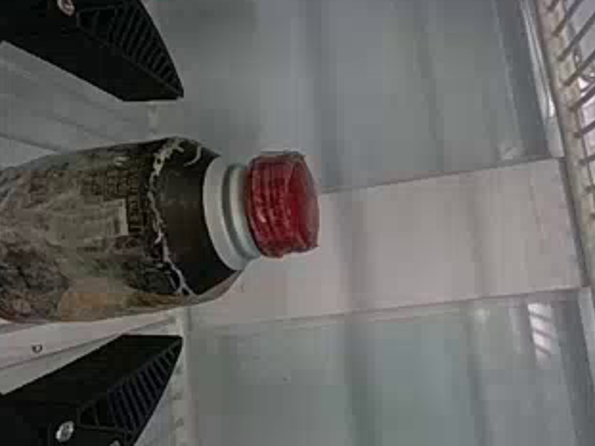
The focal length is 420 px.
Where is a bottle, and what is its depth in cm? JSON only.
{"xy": [106, 232], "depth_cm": 13.7}
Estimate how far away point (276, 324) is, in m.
0.303
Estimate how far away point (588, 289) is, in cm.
25.4
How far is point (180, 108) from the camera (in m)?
0.331
